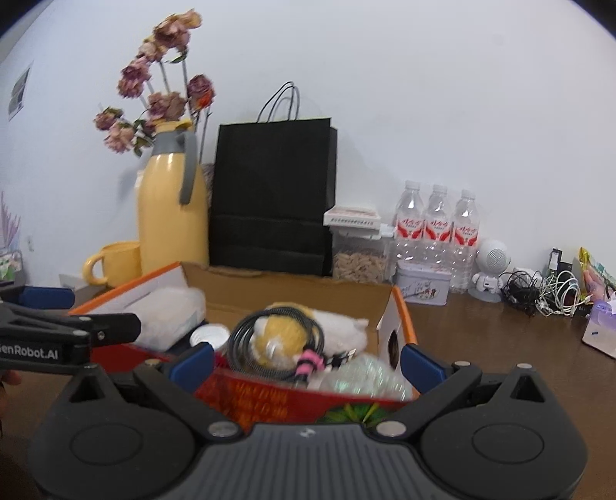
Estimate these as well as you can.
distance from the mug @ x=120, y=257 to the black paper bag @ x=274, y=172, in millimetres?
approximately 347 millimetres
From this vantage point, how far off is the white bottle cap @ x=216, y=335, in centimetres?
approximately 28.4 centimetres
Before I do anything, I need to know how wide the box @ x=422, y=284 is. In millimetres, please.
approximately 71 millimetres
